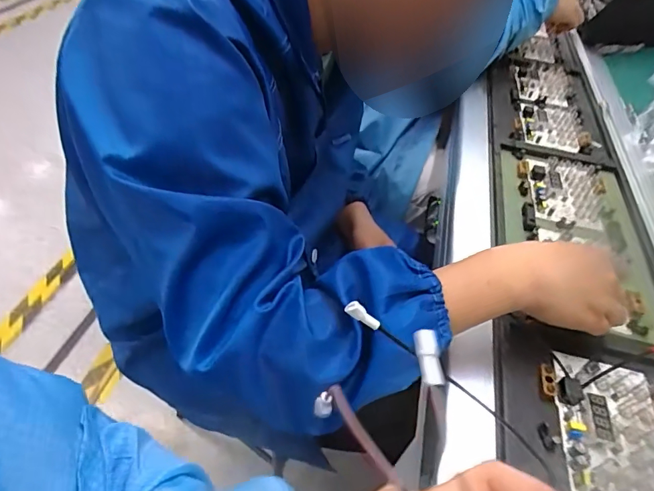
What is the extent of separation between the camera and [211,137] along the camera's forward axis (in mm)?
335

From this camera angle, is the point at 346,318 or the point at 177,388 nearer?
the point at 346,318

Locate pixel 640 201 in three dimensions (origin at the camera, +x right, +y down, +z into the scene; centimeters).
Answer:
(45.4, -6.3, 61.6)

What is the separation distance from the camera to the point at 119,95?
34.3 cm

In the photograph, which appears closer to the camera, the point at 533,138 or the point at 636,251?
the point at 636,251

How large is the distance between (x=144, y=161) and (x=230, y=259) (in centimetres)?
9.8

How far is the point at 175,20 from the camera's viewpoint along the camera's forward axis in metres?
0.320

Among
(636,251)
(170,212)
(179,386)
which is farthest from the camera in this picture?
(179,386)

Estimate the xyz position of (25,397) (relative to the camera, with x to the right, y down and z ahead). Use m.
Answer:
(-0.162, 0.082, 0.231)

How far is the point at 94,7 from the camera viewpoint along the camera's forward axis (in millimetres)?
346

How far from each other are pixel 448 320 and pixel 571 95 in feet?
2.200

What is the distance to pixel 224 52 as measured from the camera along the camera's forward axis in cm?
33.8

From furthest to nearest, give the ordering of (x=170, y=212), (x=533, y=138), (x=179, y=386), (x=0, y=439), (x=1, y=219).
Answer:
(x=1, y=219)
(x=533, y=138)
(x=179, y=386)
(x=170, y=212)
(x=0, y=439)

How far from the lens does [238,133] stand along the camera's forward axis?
0.351 metres

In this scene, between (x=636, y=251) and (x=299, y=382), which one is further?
(x=636, y=251)

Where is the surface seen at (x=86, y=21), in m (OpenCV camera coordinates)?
(-0.203, -0.188, 0.359)

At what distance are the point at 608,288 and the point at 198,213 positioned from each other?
0.353 meters

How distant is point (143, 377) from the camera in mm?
610

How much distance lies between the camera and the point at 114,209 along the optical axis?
1.263 feet

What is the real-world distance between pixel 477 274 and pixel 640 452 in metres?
0.206

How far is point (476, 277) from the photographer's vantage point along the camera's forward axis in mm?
364

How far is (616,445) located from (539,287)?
0.152 meters

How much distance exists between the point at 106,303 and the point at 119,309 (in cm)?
2.0
